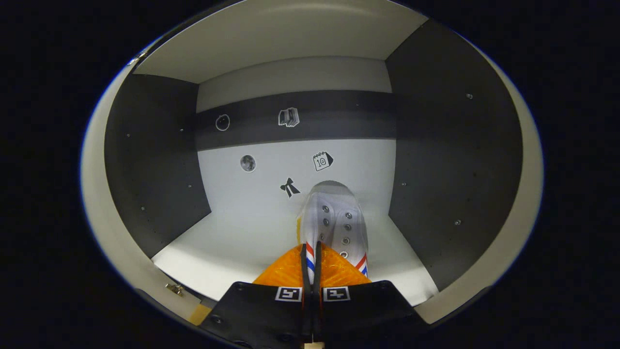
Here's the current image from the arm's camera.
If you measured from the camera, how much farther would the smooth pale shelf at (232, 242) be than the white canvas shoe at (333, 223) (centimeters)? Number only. 11
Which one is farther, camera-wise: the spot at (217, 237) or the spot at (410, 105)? spot at (217, 237)
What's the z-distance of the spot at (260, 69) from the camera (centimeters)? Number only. 25
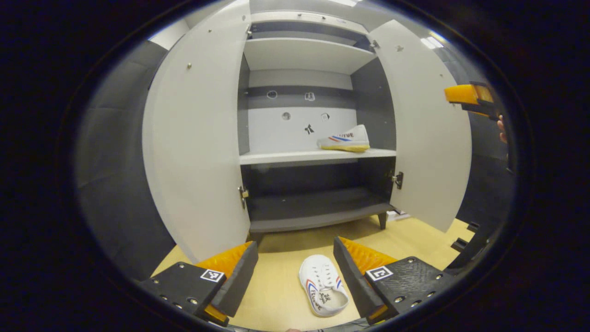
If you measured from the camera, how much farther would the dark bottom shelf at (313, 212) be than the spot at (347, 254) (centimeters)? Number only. 34
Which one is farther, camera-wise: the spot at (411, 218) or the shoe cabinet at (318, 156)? spot at (411, 218)
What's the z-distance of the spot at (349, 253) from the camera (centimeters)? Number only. 10
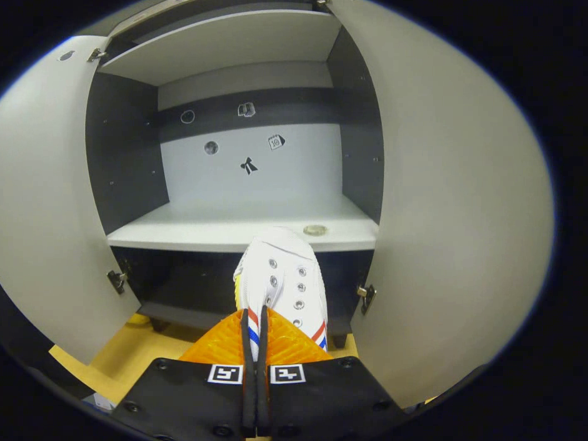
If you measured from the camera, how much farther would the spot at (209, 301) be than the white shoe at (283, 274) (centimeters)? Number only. 20
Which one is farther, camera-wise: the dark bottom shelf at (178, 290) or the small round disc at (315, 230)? dark bottom shelf
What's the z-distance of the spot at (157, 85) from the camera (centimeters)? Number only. 34
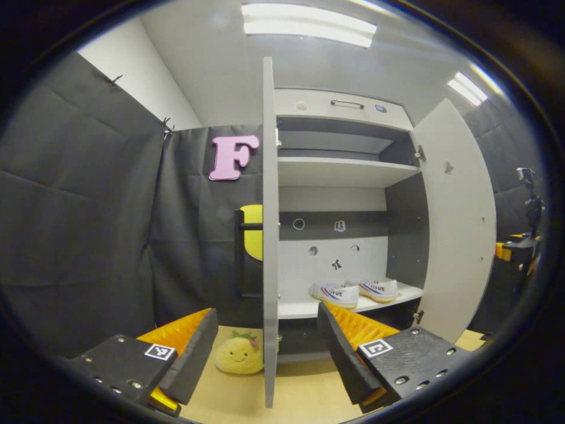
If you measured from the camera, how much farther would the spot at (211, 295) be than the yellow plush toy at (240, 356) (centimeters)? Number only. 47
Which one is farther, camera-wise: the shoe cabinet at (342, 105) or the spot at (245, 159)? spot at (245, 159)
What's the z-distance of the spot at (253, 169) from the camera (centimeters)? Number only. 119
